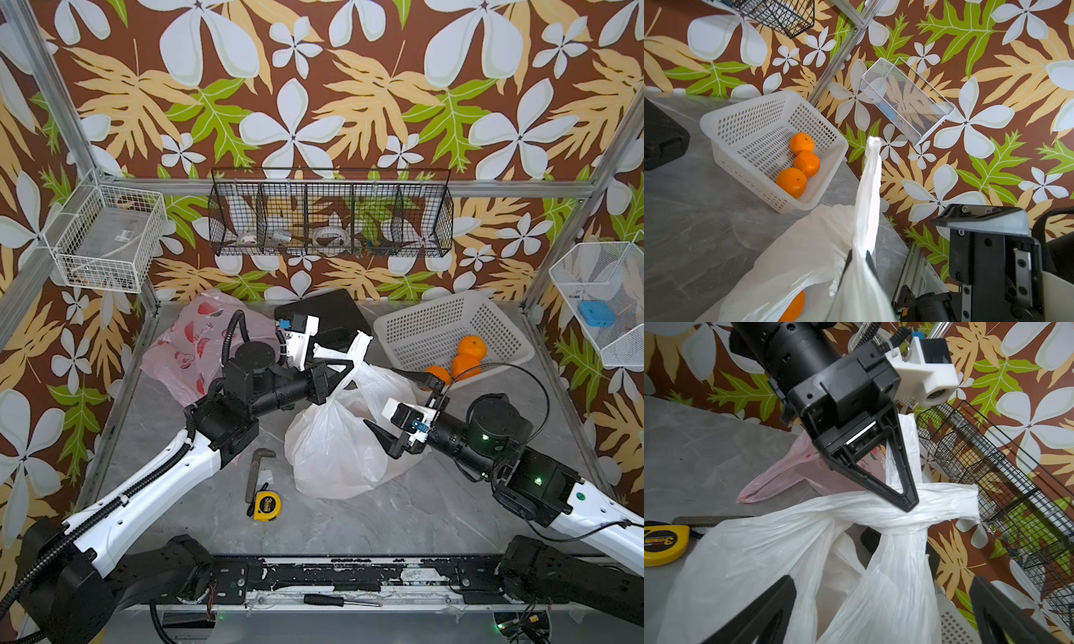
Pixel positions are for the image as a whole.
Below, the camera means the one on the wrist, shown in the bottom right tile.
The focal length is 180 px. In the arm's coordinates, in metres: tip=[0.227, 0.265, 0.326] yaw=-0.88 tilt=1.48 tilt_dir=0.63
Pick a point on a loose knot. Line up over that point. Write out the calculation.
Loose knot: pixel (904, 517)
Where the gripper would land: (827, 633)
Offset right in the picture: about 0.022 m
Offset up in the picture: about 0.061 m
Picture right, in the arm's axes = (cos(yaw), sin(yaw)) = (cos(-0.88), sin(-0.88)) = (0.637, -0.771)
Picture up, in the arm's axes = (-sin(yaw), cos(yaw)) = (0.771, 0.637)
Move = offset right * picture right + offset up * picture up = 0.022 * (0.637, -0.771) + 0.061 * (0.771, 0.637) = (0.061, 0.022) m
Target = tip + move = (0.227, 0.265) + (0.061, 0.022) = (0.288, 0.287) m
Distance to move = sqrt(0.061^2 + 0.022^2) = 0.065 m
Lined up before the move (within 0.02 m)? 0.065 >= 0.02, so no
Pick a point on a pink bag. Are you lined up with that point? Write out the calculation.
Pink bag: pixel (781, 472)
Where the gripper would land: (827, 633)
Offset right in the picture: about -0.140 m
Offset up in the picture: about 0.336 m
Picture right, in the arm's axes = (cos(yaw), sin(yaw)) = (cos(-0.88), sin(-0.88)) = (0.637, -0.771)
Picture up, in the arm's axes = (-sin(yaw), cos(yaw)) = (0.771, 0.637)
Move = offset right * picture right + offset up * picture up = -0.140 * (0.637, -0.771) + 0.336 * (0.771, 0.637) = (0.170, 0.322) m
Target = tip + move = (0.227, 0.265) + (0.170, 0.322) = (0.397, 0.587) m
Distance to move = sqrt(0.170^2 + 0.322^2) = 0.364 m
Lined up (within 0.02 m)? 0.364 >= 0.02, so no
